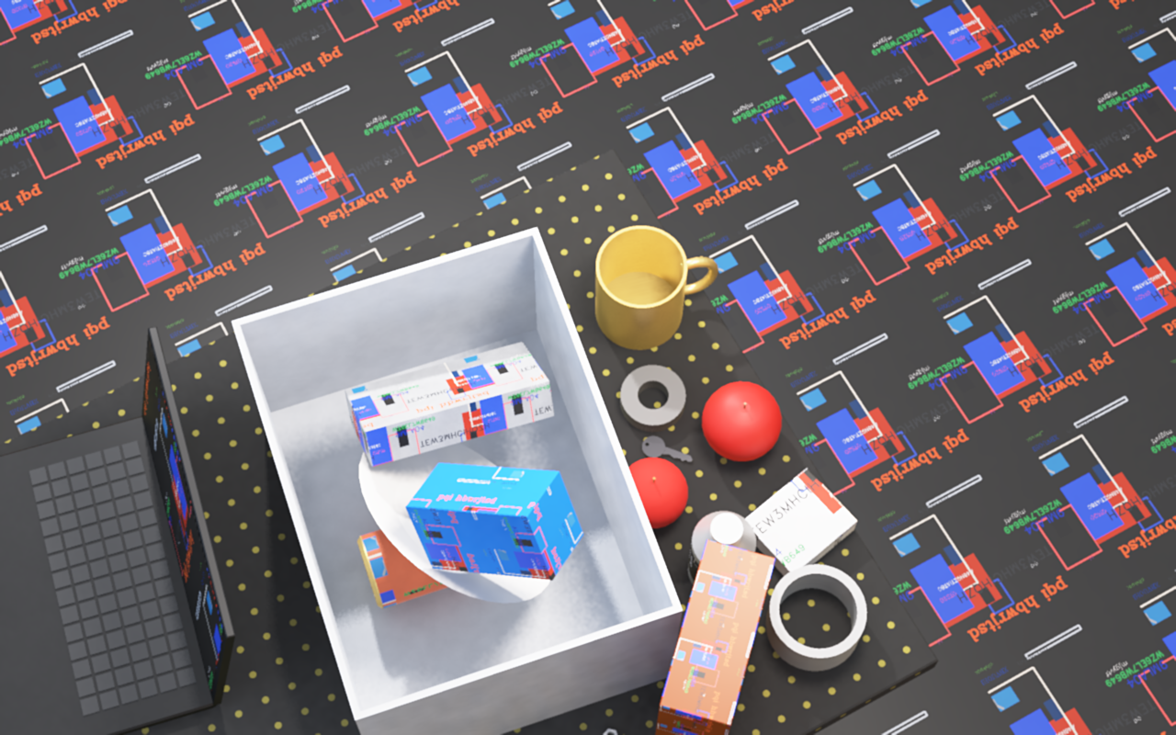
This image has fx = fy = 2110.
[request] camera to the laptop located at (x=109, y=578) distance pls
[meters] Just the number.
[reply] 2.08
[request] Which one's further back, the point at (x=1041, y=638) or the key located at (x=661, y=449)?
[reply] point at (x=1041, y=638)
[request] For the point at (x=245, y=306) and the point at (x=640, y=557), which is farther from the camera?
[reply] point at (x=245, y=306)
